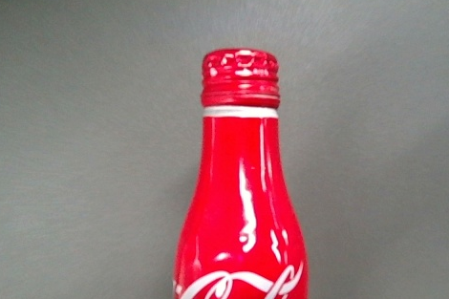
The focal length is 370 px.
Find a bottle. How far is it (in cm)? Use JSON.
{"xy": [241, 251], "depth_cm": 11.5}
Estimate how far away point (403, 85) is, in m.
0.248
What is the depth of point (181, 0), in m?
0.226
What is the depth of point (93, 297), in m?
0.241
